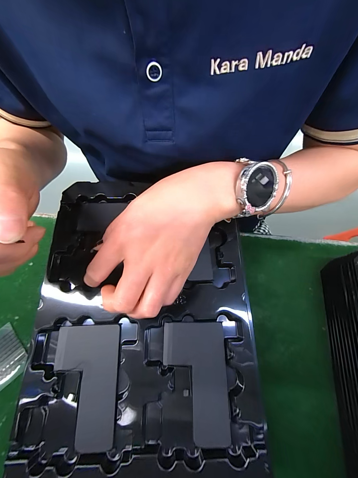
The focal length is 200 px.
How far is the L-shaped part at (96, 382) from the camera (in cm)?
18.0
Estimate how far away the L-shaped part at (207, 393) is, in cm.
18.2
